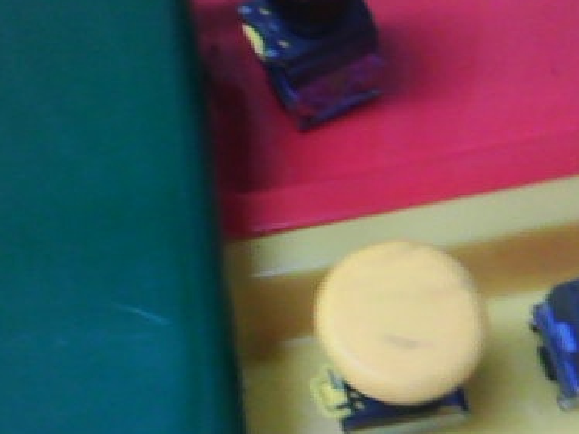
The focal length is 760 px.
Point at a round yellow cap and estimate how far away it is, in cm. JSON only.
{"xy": [400, 309], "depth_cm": 17.0}
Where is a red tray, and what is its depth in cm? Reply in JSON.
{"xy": [541, 68], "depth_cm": 27.6}
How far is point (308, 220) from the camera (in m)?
0.23
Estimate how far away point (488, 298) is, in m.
0.25
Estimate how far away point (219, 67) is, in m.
0.29
